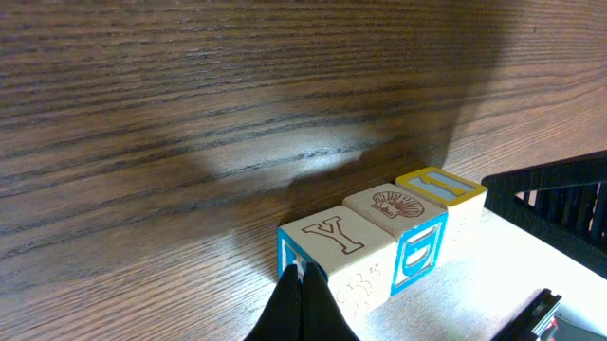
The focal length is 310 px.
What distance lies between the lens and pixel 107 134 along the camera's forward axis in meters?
0.07

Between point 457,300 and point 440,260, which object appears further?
point 457,300

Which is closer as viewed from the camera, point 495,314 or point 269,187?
point 269,187

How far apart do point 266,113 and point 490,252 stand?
0.813ft

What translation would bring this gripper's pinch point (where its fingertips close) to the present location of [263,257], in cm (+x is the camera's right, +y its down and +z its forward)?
(-1.5, -0.2, 1.9)

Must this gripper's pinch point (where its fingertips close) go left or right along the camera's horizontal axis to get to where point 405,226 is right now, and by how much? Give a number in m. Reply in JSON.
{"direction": "right", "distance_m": 0.037}

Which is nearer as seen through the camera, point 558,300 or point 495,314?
point 495,314

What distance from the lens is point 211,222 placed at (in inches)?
3.81

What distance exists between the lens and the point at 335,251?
9.9 cm

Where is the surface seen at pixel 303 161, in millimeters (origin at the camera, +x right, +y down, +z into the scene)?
(-1, -4, 109)

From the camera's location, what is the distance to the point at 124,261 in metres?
0.09

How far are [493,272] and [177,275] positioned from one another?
0.29m

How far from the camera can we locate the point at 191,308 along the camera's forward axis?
104 mm

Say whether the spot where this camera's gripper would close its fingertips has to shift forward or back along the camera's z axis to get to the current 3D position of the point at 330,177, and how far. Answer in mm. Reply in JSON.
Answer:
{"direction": "forward", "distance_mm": 25}

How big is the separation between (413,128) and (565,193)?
73mm

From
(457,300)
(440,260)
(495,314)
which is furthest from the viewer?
(495,314)

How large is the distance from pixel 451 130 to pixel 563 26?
0.12 meters

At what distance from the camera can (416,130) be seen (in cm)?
14.0

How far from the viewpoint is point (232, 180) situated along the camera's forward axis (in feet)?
0.32

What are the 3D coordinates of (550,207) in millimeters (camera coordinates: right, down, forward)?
(112, 17, 139)

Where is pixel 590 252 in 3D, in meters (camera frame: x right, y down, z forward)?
(0.119, 0.034, 0.127)

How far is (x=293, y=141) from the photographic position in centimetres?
10.4

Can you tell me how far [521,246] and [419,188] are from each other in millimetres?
243

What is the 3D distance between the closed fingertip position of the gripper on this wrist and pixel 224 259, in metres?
0.03

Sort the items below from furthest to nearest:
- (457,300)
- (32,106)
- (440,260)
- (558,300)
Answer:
(558,300) → (457,300) → (440,260) → (32,106)

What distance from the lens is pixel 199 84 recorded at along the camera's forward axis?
81 millimetres

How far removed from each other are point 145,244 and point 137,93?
0.139 feet
